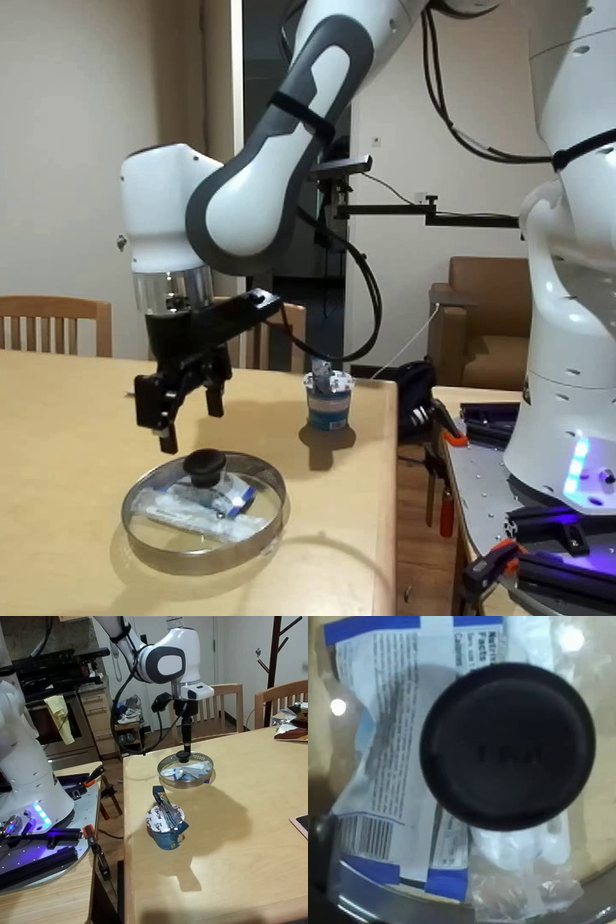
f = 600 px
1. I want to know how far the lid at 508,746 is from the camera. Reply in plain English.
Looking through the camera, the lid at 508,746 is about 7.2 inches away.
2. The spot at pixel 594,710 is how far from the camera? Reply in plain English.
The camera sees the spot at pixel 594,710 at a depth of 10.6 inches.
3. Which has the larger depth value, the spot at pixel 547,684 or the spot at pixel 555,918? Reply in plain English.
Looking at the spot at pixel 547,684 and the spot at pixel 555,918, the one further back is the spot at pixel 555,918.
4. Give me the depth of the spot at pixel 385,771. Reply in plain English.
From the viewpoint of this photo, the spot at pixel 385,771 is 9.7 inches away.
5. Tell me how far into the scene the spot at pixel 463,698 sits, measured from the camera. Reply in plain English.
In this image, the depth of the spot at pixel 463,698 is roughly 7.1 inches.
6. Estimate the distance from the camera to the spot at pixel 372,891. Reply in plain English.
From the lens, the spot at pixel 372,891 is about 10.8 inches away.
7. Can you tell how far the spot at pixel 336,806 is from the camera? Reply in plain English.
In camera coordinates, the spot at pixel 336,806 has a depth of 10.1 inches.
